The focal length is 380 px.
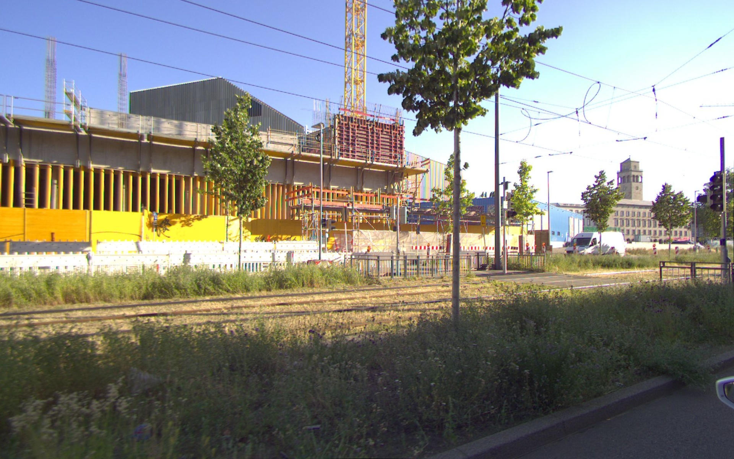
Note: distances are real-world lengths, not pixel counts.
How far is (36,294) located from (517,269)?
1784 cm

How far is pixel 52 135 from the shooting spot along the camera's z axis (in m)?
21.8

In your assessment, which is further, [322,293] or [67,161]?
[67,161]

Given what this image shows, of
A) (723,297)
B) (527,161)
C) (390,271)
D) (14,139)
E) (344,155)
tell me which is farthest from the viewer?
(527,161)

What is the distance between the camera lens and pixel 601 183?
980 inches

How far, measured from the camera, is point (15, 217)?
50.7 feet

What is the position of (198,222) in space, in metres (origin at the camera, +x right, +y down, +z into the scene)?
(-10.09, -0.58, 22.12)

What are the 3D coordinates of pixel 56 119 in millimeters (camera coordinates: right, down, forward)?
(-17010, -5842, 20396)

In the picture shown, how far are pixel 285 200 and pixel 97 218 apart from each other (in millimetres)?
13997

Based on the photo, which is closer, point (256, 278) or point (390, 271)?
point (256, 278)

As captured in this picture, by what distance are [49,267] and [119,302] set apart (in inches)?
160

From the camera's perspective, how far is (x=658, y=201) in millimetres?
30549

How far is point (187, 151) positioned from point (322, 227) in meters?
10.3

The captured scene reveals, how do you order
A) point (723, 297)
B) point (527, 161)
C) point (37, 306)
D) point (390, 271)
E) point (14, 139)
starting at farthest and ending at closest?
point (527, 161), point (14, 139), point (390, 271), point (37, 306), point (723, 297)

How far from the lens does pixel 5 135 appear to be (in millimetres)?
20668

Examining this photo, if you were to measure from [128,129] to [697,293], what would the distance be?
2612cm

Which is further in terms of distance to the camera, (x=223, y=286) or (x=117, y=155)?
(x=117, y=155)

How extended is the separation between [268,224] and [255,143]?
12.3 meters

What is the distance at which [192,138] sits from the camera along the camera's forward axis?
23921 mm

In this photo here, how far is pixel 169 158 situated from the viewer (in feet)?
81.4

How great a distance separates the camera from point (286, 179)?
28.8 meters

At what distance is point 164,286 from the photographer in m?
10.2

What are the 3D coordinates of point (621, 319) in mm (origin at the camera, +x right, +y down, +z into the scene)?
(3941, 1316, 5896)
